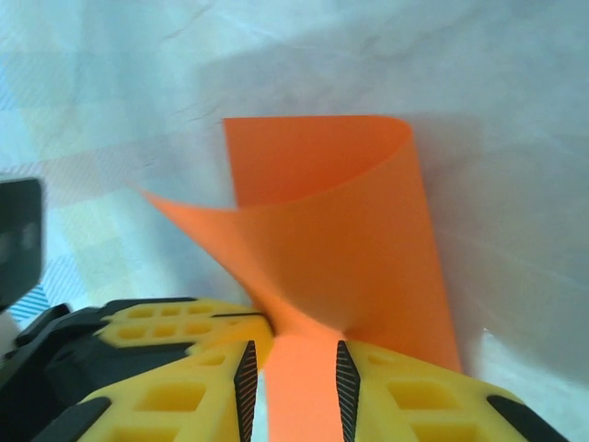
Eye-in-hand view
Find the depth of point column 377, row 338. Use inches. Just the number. 4.0
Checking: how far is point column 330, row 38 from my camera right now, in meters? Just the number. 0.093
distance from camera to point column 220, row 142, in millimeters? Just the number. 139
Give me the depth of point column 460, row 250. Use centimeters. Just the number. 8.8
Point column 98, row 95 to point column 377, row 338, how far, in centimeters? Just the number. 19.4
